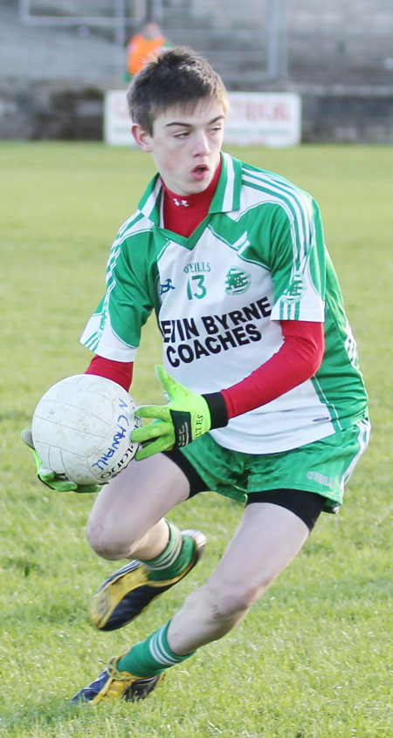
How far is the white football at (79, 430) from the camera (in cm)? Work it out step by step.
Endpoints: (85, 374), (85, 485)
True span ≈ 30.0 cm
Span in pixels = 485 - 374 = 111 px
Focal length ≈ 2180 px
Depth = focal length × true span / span in pixels = 2180 × 30.0 / 111 = 589.2 cm
